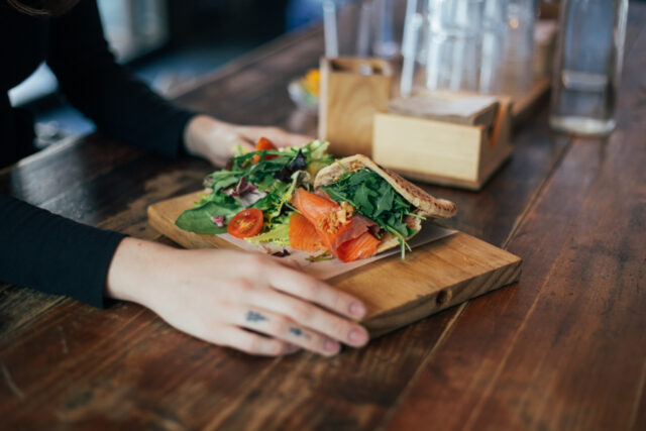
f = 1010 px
[request] Which is the more distant of the wooden napkin holder at (443, 146) and the parchment paper?
[reply] wooden napkin holder
[request] What's the distance to the toasted bread slice at (399, 186) from the camera position in cm? Leave out the unit.
[reply] 89
[request] What's the z-distance of the smoked salmon slice at (336, 226) from the camera in cm? Leave out the unit.
[reply] 89
